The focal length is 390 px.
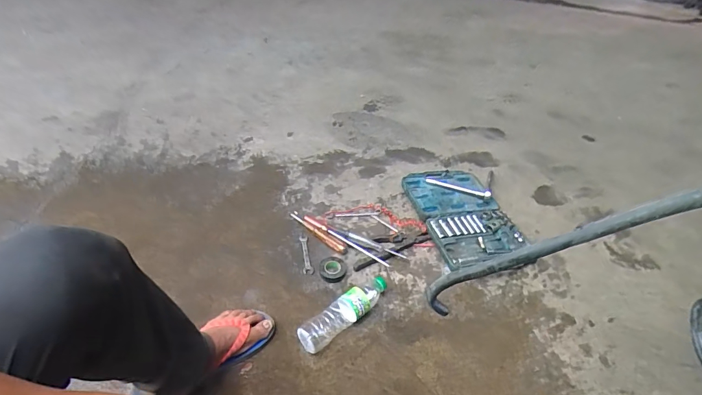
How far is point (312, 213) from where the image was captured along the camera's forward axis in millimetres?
1074

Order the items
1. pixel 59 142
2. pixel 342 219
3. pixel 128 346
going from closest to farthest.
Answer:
1. pixel 128 346
2. pixel 342 219
3. pixel 59 142

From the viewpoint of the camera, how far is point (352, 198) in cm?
113.5

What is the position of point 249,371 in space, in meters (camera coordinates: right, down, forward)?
(-0.194, 0.331, 0.750)

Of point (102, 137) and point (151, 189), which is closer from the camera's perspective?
point (151, 189)

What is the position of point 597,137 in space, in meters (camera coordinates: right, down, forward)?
(0.890, -0.215, 1.424)

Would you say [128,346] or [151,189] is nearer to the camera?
[128,346]

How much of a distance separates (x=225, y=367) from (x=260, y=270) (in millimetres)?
229

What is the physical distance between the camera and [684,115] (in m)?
1.417

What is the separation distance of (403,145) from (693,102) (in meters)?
1.103

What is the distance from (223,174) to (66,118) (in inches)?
25.14

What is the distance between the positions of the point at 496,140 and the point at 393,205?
52.4cm

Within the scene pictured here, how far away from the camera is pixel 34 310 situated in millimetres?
312

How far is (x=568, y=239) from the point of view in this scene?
0.999 ft

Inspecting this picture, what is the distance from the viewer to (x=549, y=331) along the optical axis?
0.840m

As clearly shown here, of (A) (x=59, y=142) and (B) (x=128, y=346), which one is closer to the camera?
(B) (x=128, y=346)

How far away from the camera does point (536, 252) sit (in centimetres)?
32.1

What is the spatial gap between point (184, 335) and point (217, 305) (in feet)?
0.857

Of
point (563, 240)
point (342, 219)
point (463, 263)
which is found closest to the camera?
point (563, 240)

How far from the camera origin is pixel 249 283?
0.891 metres

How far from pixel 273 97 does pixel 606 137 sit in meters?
1.244

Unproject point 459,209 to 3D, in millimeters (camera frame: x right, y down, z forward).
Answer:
(293, 33, 1070)

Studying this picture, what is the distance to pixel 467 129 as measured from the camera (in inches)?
56.44
